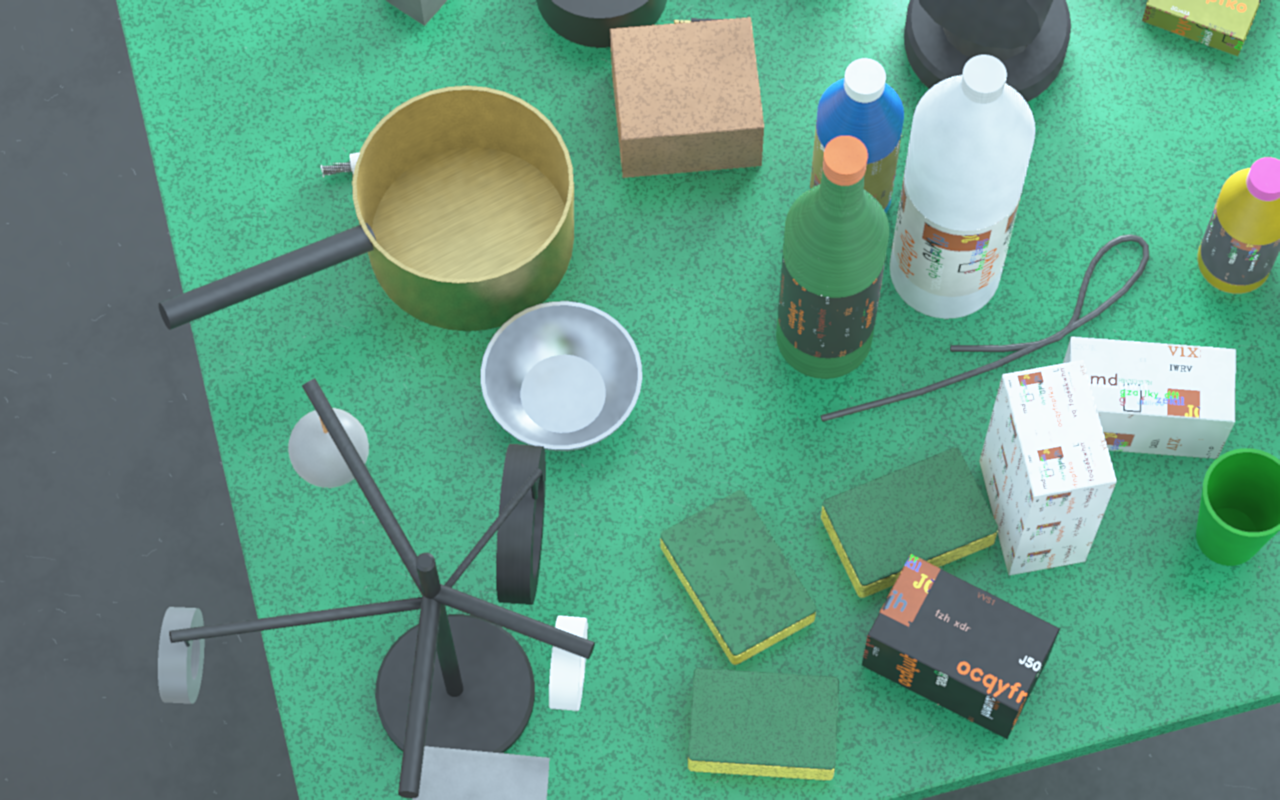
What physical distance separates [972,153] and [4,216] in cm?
149.3

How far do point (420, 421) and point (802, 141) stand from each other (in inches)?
15.31

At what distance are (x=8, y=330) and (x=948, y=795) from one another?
44.61 inches

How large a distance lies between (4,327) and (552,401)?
3.619 feet

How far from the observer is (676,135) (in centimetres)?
225.4

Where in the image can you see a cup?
(1239, 506)

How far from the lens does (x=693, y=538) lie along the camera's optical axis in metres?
2.161

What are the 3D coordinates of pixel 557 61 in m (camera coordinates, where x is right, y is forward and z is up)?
(-0.068, 2.355, 0.278)

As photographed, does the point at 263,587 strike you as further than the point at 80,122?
No

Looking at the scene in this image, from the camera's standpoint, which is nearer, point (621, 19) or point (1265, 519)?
point (1265, 519)

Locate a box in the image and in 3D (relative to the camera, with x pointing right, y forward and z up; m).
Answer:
(687,97), at (0.038, 2.267, 0.239)

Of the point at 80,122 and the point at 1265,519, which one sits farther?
the point at 80,122

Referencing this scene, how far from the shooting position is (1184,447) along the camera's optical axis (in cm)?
219.7

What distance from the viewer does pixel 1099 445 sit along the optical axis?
6.682 ft

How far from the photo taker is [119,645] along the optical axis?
2.992 metres

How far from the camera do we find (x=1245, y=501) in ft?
7.140

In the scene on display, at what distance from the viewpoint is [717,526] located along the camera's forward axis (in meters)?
2.165

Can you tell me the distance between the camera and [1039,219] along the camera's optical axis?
229.4cm

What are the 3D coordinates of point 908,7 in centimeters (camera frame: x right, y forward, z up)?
(21.9, 233.5, 32.0)
